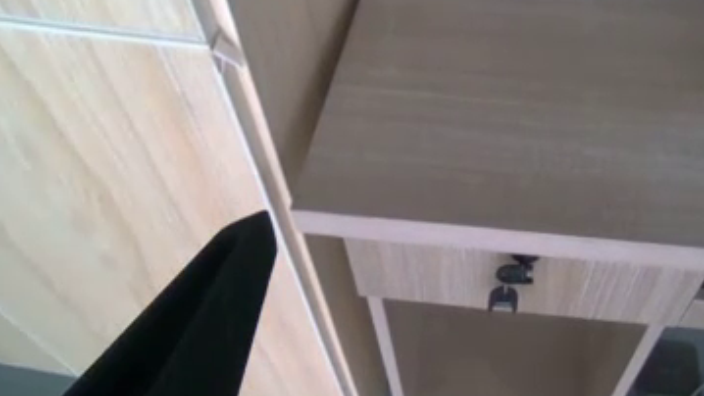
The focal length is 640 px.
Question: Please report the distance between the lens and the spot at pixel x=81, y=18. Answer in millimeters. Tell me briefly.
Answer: The spot at pixel x=81, y=18 appears at a camera distance of 429 mm.

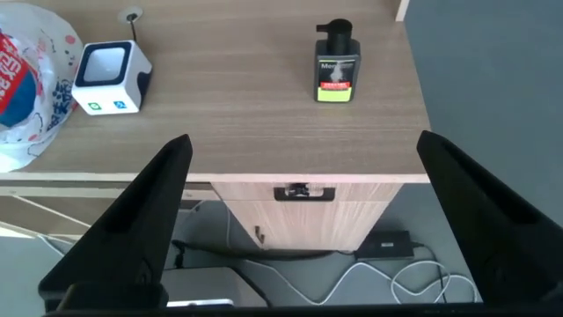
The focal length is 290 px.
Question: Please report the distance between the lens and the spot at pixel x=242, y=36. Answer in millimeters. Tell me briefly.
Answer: The spot at pixel x=242, y=36 appears at a camera distance of 572 mm.

